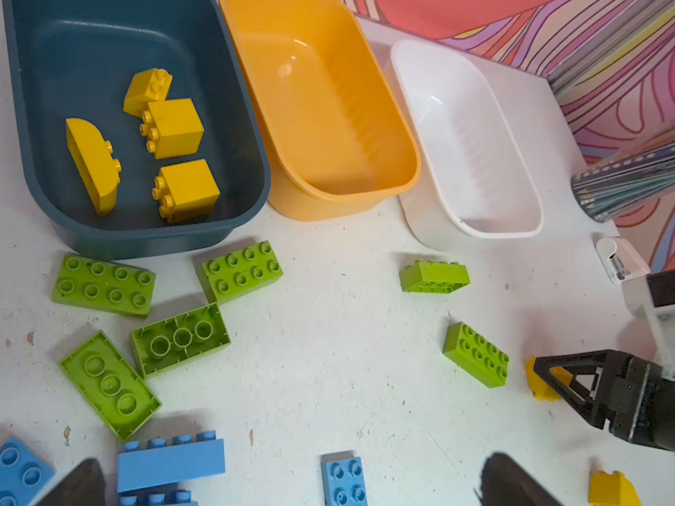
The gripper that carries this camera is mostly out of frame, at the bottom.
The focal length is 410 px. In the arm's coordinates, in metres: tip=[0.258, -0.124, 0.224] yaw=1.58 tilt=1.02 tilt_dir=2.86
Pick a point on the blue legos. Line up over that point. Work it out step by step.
Blue legos: at (168, 463)
Where the gripper would land: (153, 488)
Gap right in the picture: about 0.007 m
Gap up in the picture: about 0.012 m
Picture right, in the arm's axes = (cos(yaw), sin(yaw)) = (cos(1.58), sin(1.58)) = (-0.009, 1.000)
Picture up, in the arm's axes = (-sin(yaw), cos(yaw)) = (-1.000, -0.009)
Move = gap right * picture right + gap up * picture up = 0.007 * (-0.009, 1.000) + 0.012 * (-1.000, -0.009) = (-0.012, 0.007) m
New position = tip + move = (0.258, -0.124) + (-0.012, 0.007) = (0.246, -0.117) m
Length of the move = sqrt((-0.012)^2 + 0.007^2) = 0.014 m
Lined up before moving (within 0.02 m)? 0.014 < 0.02, so yes
